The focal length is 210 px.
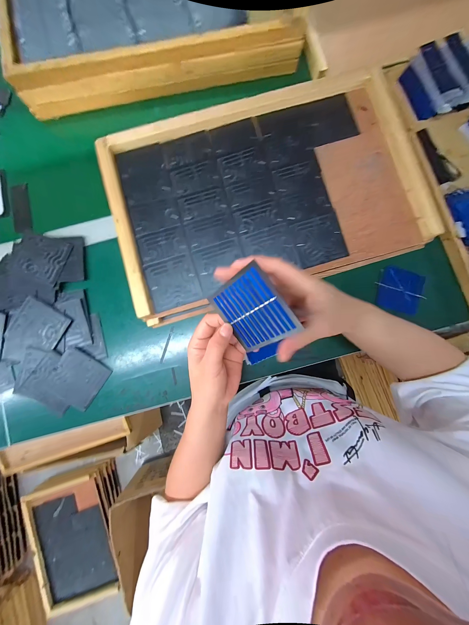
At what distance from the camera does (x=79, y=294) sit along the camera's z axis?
34.7 centimetres

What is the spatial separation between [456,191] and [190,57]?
49.3 centimetres

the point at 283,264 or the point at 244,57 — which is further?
the point at 244,57

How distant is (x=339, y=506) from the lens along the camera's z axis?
19.5 centimetres

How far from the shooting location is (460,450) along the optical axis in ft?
0.641

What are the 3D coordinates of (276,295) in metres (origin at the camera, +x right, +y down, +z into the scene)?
(0.039, -0.016, 0.192)

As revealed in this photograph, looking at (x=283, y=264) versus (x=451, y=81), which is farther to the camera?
(x=451, y=81)

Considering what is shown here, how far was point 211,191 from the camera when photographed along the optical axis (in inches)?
13.29

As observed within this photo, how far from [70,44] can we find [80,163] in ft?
0.582

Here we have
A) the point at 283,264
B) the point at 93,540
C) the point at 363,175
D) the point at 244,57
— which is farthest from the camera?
the point at 93,540

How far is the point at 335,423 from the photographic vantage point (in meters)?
0.266

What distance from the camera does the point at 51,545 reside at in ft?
2.835

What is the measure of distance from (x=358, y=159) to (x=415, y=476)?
424mm

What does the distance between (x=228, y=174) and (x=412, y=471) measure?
17.48 inches

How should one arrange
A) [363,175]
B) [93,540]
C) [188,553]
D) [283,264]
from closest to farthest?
[283,264] < [188,553] < [363,175] < [93,540]

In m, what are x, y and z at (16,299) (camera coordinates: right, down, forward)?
(-0.356, -0.022, 0.336)

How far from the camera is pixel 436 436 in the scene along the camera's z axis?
0.215 meters

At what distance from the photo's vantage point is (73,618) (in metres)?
0.926

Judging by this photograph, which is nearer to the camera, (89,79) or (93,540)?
(89,79)

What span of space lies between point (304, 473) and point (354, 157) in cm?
46.1

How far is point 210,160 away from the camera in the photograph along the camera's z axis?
13.44 inches

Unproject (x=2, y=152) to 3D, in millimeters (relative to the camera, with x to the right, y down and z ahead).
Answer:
(-438, -302, 388)

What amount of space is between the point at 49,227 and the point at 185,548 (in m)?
0.518
